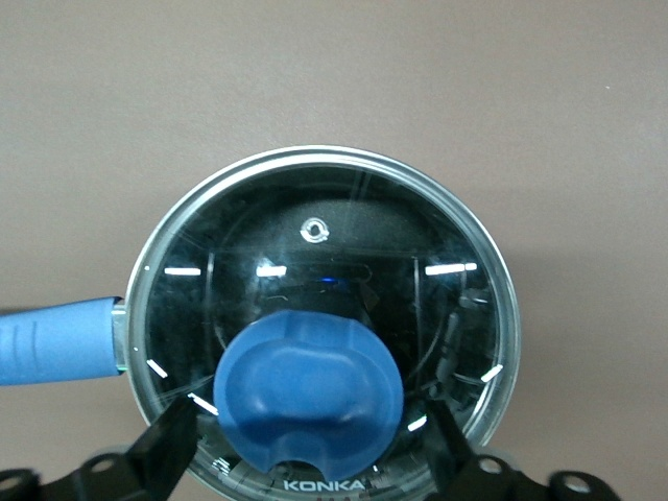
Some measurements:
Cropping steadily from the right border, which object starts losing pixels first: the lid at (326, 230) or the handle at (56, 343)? the lid
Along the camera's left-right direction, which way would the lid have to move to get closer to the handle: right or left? left
